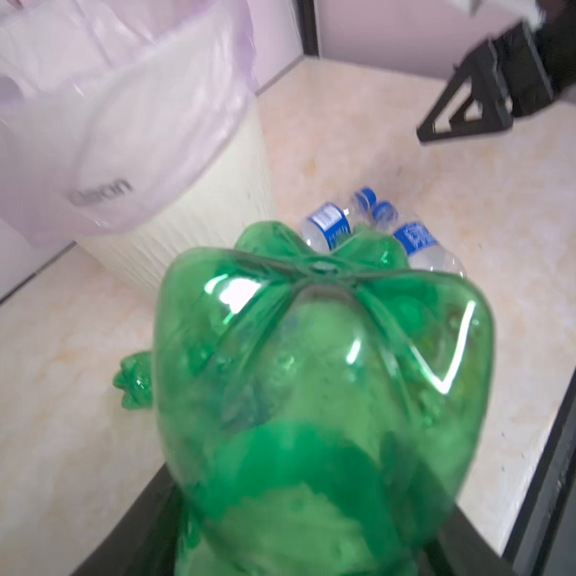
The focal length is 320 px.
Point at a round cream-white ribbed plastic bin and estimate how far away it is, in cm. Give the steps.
Position in the image: (227, 200)
Endpoints: (116, 275), (268, 158)
Apparent size = sqrt((268 - 116)^2 + (275 - 158)^2) = 192 px
Physical size ≈ 20.1 cm
Depth = focal length * physical size / apparent size = 320 * 20.1 / 192 = 33.5 cm
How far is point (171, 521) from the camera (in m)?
0.070
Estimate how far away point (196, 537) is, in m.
0.067
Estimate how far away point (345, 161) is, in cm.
56.6
